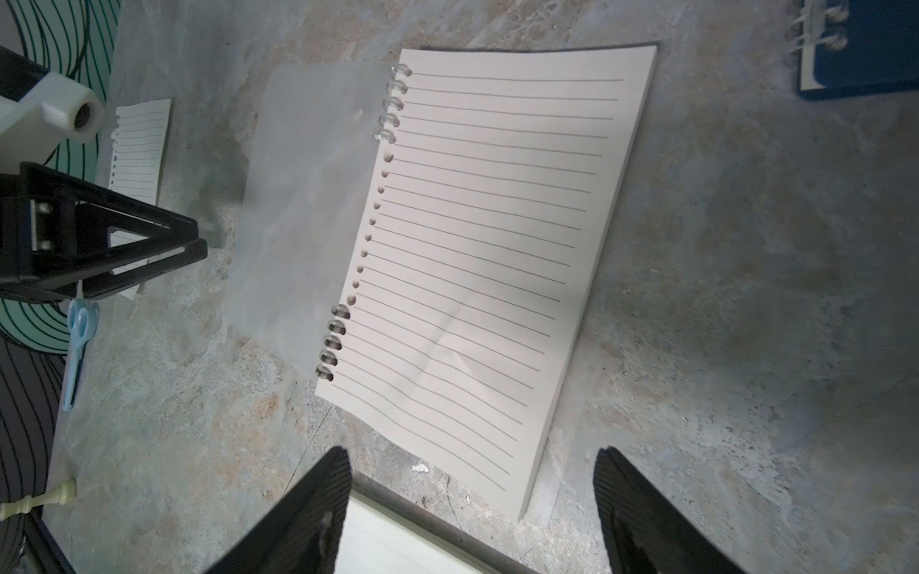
Estimate the gripper-frame move that brings the fingertips to the white-paged notebook seen at (505, 134). Use a full sentence.
In the end effector's own frame, reaching the white-paged notebook seen at (505, 134) takes a move of 2.0cm right, 7.7cm up and 13.3cm forward.
